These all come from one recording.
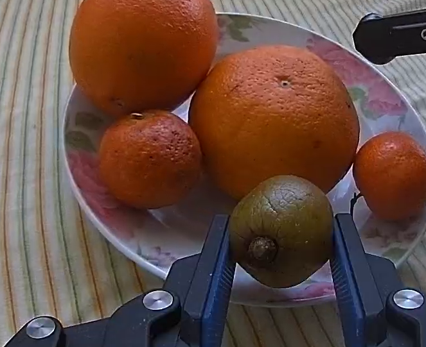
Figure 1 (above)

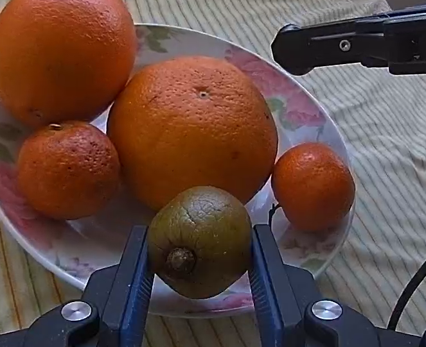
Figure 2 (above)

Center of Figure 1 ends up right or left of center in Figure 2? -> left
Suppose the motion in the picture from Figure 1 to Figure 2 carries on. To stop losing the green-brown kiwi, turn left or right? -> left
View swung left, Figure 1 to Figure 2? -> no
